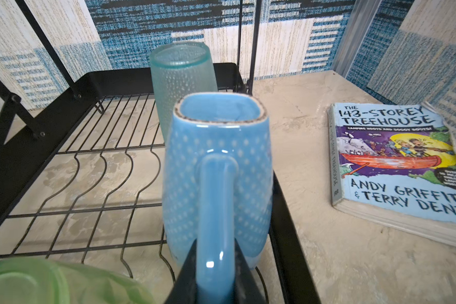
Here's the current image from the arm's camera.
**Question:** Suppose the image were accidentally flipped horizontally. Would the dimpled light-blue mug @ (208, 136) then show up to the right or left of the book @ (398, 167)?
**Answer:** right

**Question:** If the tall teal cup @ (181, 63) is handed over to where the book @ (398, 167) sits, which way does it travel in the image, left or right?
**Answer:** right

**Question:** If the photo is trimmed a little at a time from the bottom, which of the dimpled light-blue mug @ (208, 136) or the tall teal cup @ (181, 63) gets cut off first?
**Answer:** the dimpled light-blue mug

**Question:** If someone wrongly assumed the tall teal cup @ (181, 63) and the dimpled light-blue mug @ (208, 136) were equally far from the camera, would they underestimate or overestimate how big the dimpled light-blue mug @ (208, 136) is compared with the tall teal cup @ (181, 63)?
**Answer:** overestimate

